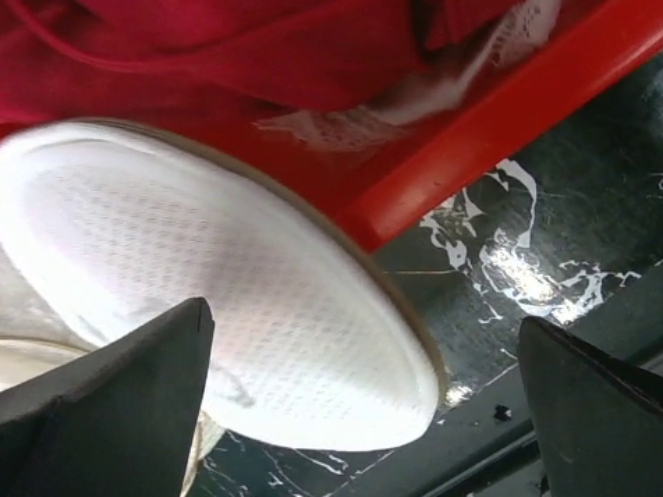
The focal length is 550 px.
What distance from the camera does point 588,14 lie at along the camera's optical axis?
0.100 meters

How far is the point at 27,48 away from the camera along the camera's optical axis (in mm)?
146

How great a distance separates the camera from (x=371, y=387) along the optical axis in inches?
6.31

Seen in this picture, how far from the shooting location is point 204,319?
0.472ft

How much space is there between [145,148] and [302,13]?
49 mm

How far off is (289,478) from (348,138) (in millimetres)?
246

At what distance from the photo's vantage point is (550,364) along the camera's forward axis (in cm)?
11.9

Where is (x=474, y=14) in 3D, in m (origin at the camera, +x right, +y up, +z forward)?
(0.028, 0.047, 0.108)

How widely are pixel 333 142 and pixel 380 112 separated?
0.056ft

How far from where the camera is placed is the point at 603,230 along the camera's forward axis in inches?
7.58

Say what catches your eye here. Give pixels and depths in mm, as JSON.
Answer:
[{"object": "red garment", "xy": [194, 3], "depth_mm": 110}]

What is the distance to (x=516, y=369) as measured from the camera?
0.236m

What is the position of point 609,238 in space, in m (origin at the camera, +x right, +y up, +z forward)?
(0.102, 0.004, 0.193)

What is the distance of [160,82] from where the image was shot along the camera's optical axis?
0.143 meters

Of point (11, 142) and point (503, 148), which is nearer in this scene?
point (503, 148)

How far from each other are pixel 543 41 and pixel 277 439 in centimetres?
16.8

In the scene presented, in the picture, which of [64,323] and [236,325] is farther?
[64,323]

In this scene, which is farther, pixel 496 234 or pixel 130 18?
pixel 496 234
